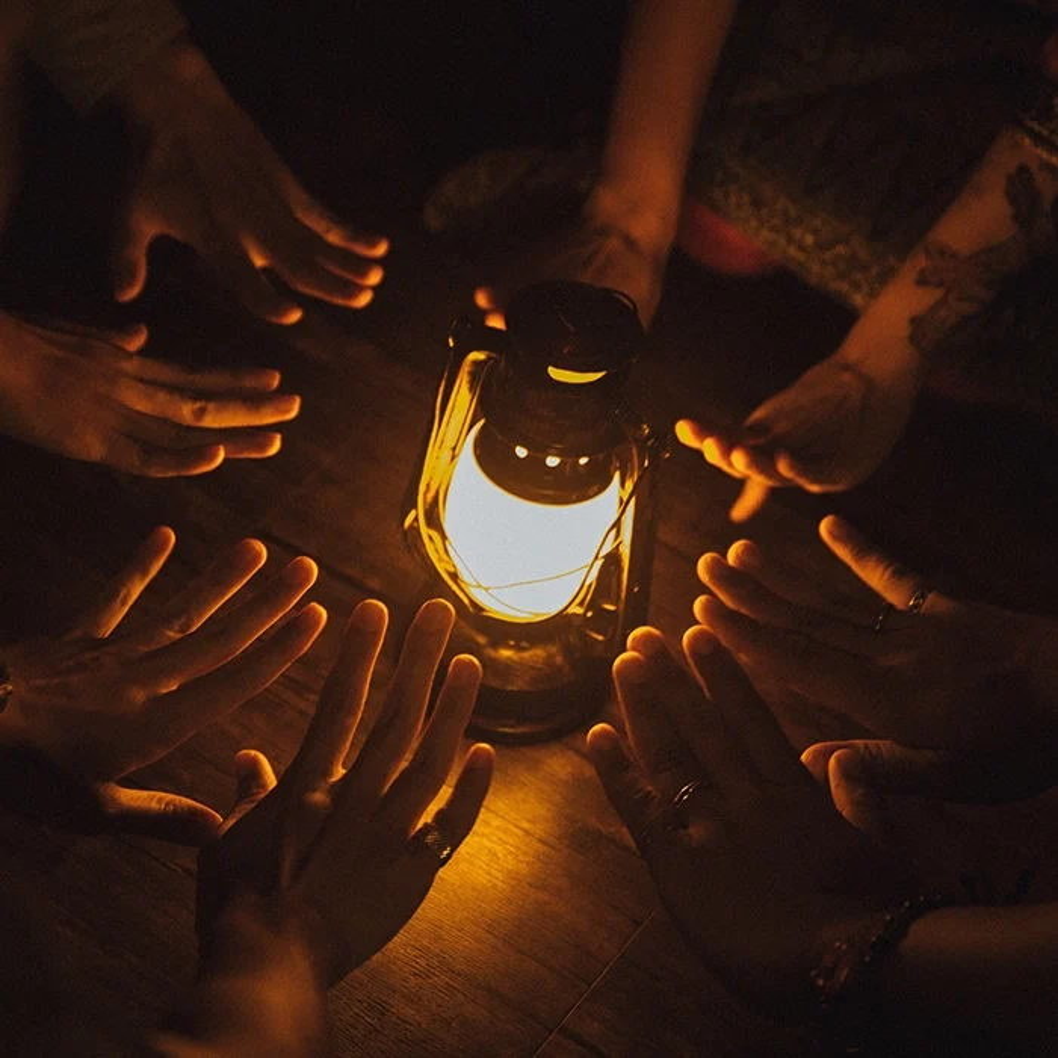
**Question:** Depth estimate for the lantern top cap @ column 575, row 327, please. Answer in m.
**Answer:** 0.717

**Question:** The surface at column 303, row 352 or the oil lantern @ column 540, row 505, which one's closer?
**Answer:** oil lantern @ column 540, row 505

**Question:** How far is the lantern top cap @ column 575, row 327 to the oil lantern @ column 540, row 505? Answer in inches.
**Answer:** 3.5

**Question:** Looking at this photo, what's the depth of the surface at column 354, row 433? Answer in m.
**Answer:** 0.977

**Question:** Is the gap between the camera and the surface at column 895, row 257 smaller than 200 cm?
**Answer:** Yep

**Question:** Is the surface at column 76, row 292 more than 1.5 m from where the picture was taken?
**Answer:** Nope

